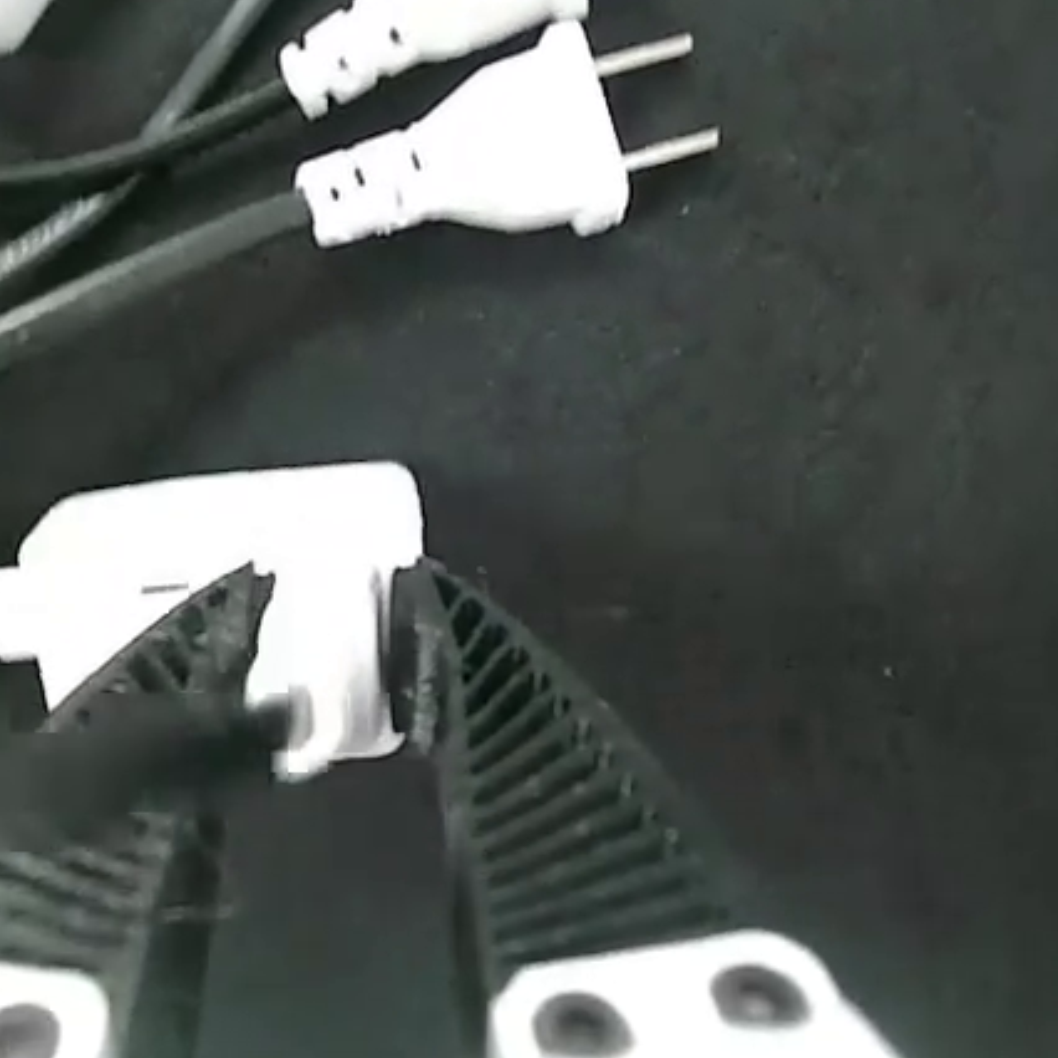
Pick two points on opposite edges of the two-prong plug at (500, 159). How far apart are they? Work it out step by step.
Actual size: about 1.8 cm
Edge pixels: (459, 84), (540, 230)
Size in pixels = sqrt((540 - 459)^2 + (230 - 84)^2) = 167 px
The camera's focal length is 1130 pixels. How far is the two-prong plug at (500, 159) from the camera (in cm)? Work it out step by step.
Depth = focal length * actual size / size in pixels = 1130 * 1.8 / 167 = 12.2 cm
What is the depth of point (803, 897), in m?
0.138
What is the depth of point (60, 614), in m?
0.136
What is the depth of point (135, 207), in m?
0.128
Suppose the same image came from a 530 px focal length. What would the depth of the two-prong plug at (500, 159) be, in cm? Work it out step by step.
Depth = focal length * actual size / size in pixels = 530 * 1.8 / 167 = 5.7 cm
